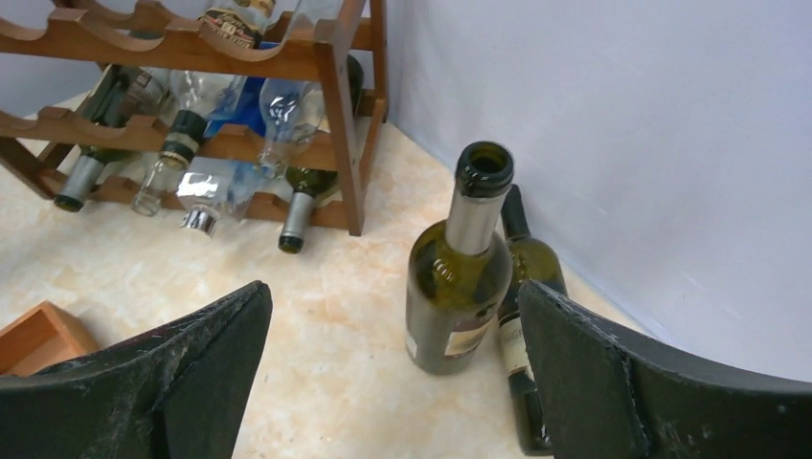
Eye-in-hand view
Question: Tapping the wine rack @ x=82, y=35 on its left edge sends it which way, toward the centre or away from the centre of the image?
Answer: toward the centre

Question: Is a small rightward camera yaw a good way to centre the wine rack @ x=82, y=35?
Answer: no

